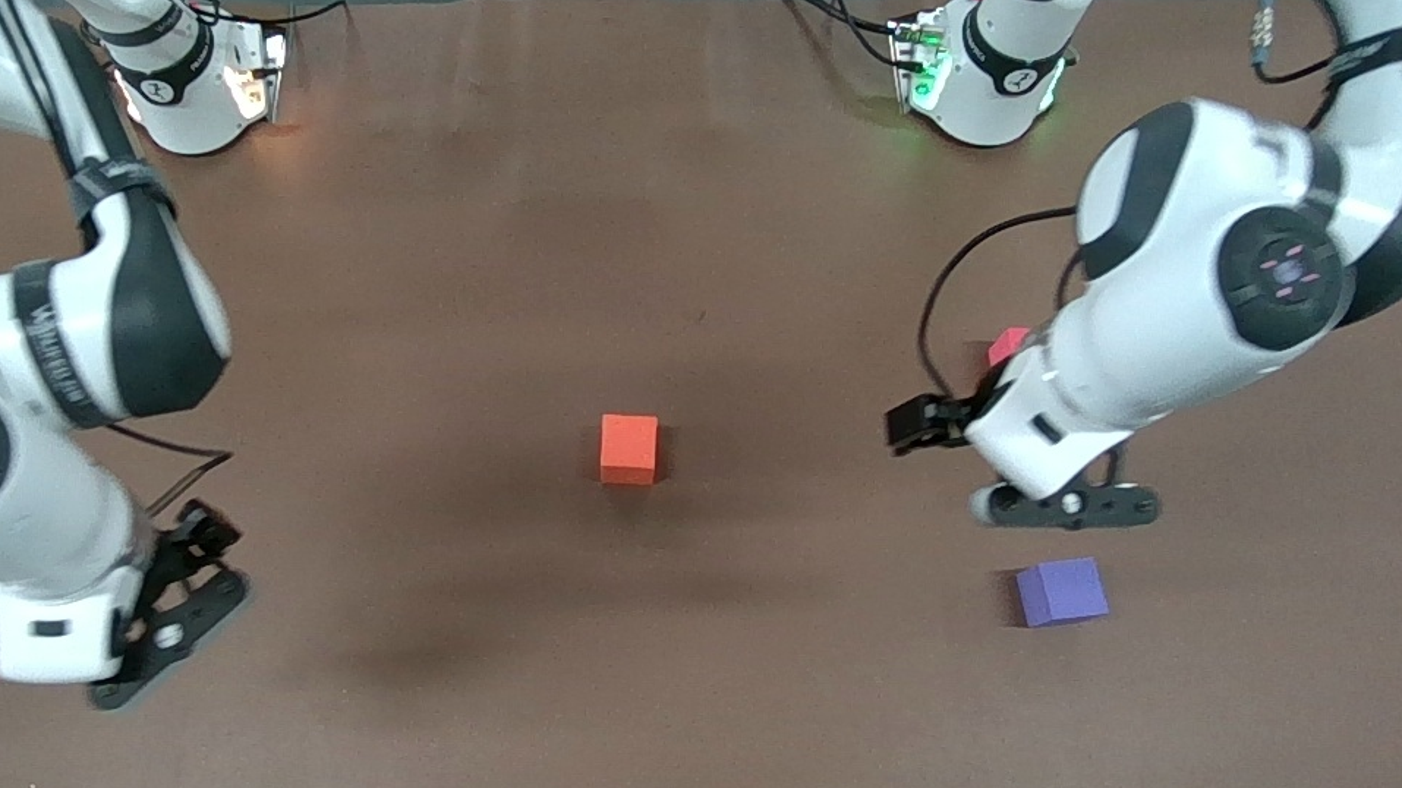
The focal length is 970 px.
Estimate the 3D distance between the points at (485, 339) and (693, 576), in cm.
38.5
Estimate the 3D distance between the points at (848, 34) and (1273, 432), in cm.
74.1
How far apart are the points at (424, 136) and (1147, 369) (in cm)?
99.9
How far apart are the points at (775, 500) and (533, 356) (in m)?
0.338
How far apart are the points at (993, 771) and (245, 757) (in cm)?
78.4
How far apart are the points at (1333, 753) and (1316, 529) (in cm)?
24.6
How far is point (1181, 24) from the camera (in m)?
1.349
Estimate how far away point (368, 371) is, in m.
1.186
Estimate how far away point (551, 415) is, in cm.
115.2
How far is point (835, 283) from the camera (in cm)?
122.4
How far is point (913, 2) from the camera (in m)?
1.350
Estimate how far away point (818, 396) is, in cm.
117.0
